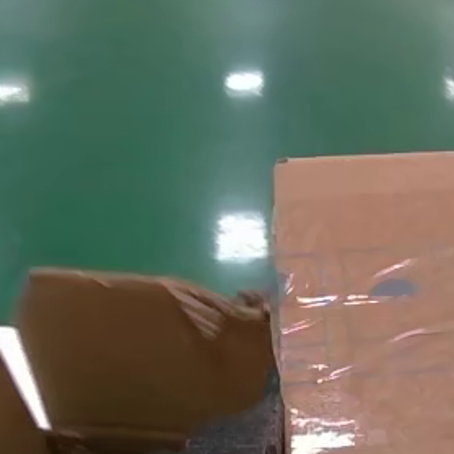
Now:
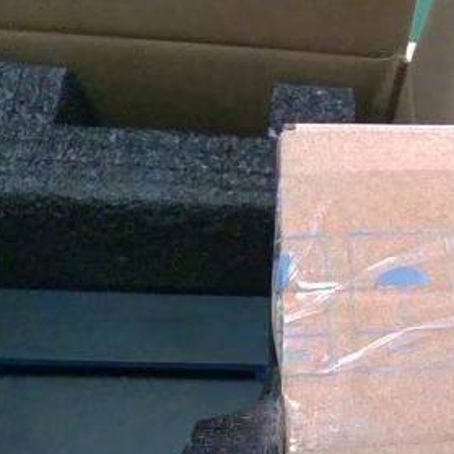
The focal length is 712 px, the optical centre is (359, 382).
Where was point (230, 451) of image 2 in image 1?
on the gripper
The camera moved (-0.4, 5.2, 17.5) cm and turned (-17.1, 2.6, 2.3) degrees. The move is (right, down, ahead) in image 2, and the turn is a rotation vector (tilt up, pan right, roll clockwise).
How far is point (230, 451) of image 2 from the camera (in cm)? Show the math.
In image 1: it moves with the camera, so can't triangulate
Estimated depth ≈ 12.5 cm
